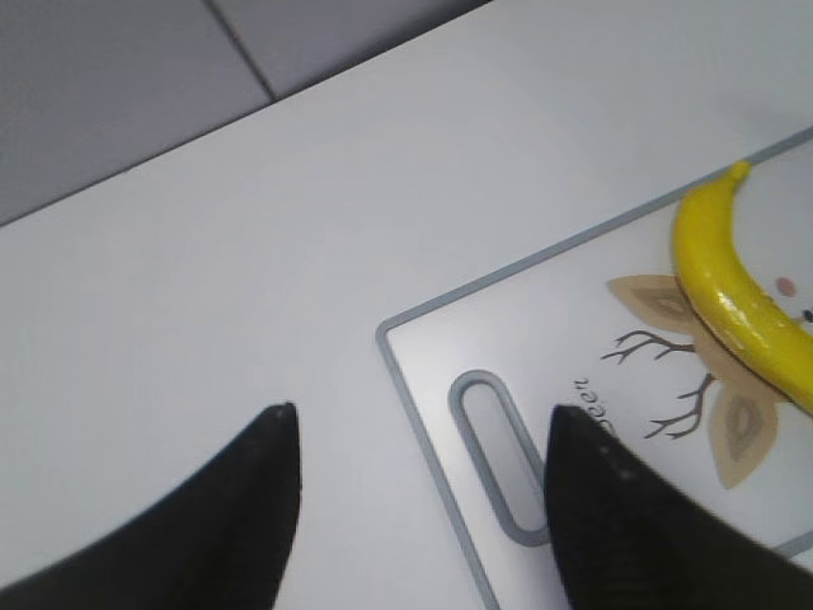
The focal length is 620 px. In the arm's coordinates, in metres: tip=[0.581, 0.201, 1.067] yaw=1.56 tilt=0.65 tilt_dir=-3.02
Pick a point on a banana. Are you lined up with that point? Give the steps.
Banana: at (729, 301)
Going straight down, the gripper lands at: (461, 466)
Offset right in the image ~ 0.159 m
Offset up in the image ~ 0.095 m
Image right, in the arm's axes = (cos(yaw), sin(yaw)) = (cos(1.56), sin(1.56)) = (0.011, 1.000)
Image up, in the arm's axes = (-sin(yaw), cos(yaw)) = (-1.000, 0.011)
Move = offset right * image right + offset up * image up = 0.159 * (0.011, 1.000) + 0.095 * (-1.000, 0.011) = (-0.093, 0.160) m
Target = tip + move = (0.581, 0.201) + (-0.093, 0.160) = (0.488, 0.361) m
Length of the move = sqrt((-0.093)**2 + 0.160**2) = 0.185 m
Lined up (within 0.02 m)? 0.185 >= 0.02, so no
